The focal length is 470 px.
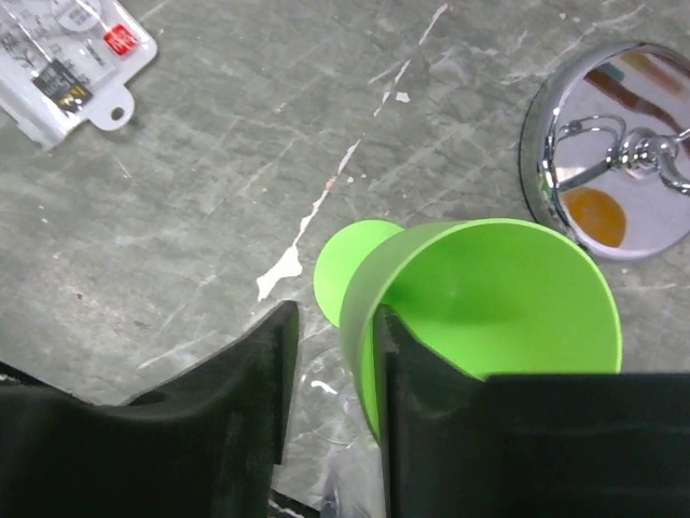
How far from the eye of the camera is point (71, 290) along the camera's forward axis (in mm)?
266

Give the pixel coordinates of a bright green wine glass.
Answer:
(491, 291)

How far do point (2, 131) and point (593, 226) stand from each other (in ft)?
1.157

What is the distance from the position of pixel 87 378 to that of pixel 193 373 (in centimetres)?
22.5

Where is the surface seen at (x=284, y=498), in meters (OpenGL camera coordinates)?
(-0.040, -0.155, -0.304)

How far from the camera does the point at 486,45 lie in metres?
0.292

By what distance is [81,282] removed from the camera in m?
0.267

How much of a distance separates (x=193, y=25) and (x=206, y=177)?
0.276ft

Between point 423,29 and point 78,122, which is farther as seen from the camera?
point 423,29

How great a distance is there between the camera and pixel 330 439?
30.5 cm

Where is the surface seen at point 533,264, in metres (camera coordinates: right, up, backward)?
(0.064, -0.002, -0.156)

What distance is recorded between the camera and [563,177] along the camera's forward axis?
294 millimetres

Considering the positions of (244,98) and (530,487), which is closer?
(530,487)

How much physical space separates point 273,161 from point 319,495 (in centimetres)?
21.7

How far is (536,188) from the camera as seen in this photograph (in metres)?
0.298

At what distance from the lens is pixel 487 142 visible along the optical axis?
0.300m

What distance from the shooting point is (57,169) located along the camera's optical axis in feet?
0.845

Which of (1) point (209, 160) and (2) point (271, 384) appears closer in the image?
(2) point (271, 384)
